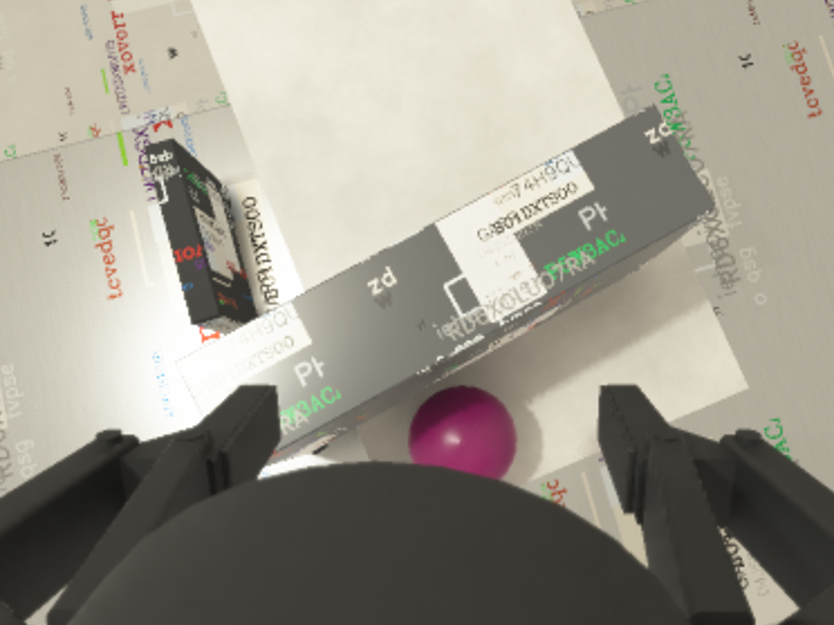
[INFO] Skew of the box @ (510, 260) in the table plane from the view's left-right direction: 29°
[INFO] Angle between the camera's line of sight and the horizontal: 81°
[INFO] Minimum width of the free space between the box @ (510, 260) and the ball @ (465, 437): 0.6 centimetres
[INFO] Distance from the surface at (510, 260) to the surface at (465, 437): 10.1 centimetres
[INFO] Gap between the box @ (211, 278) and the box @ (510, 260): 2.4 centimetres
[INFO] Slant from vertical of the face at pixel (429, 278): 90°
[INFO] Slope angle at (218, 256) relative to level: 90°
